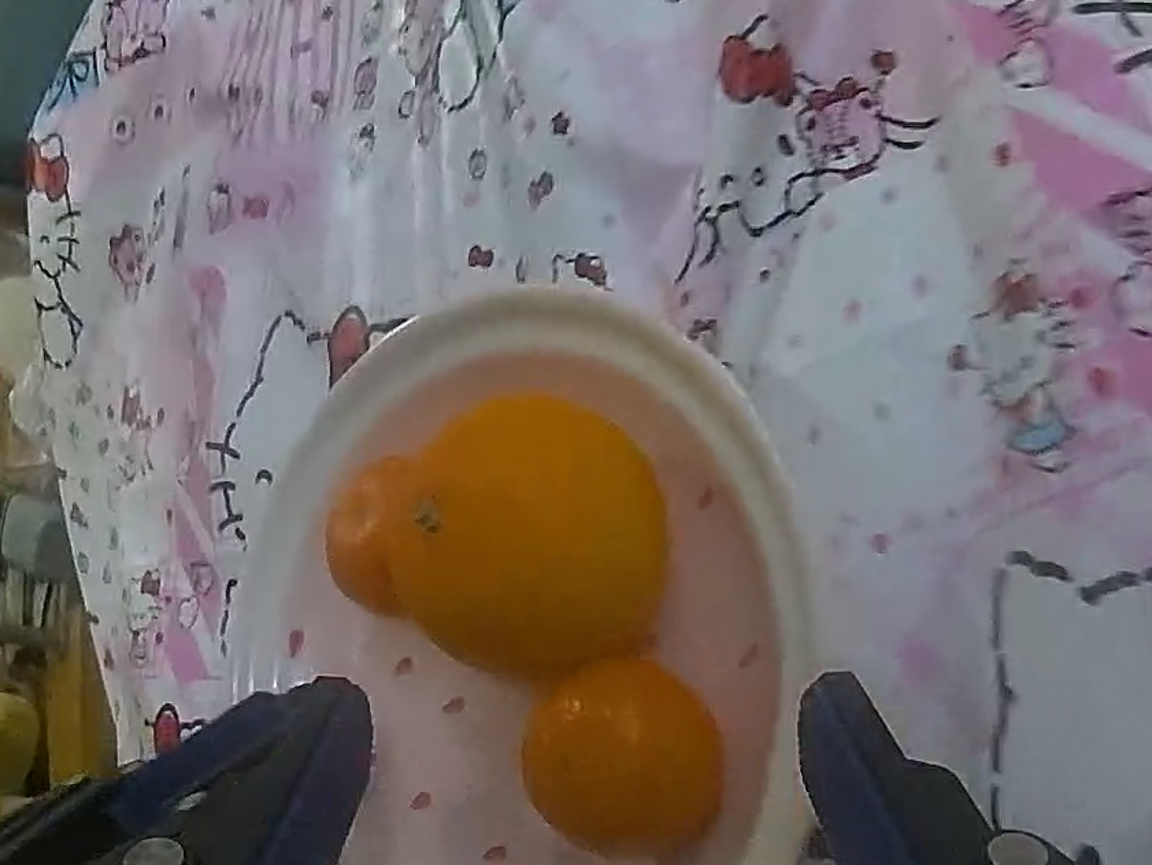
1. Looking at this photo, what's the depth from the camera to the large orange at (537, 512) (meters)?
0.169 meters or so.
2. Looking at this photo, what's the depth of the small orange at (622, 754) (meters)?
0.159 meters or so.
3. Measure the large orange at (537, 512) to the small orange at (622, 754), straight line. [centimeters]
Approximately 5.1 centimeters.
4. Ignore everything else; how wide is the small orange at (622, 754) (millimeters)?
It measures about 42 millimeters.
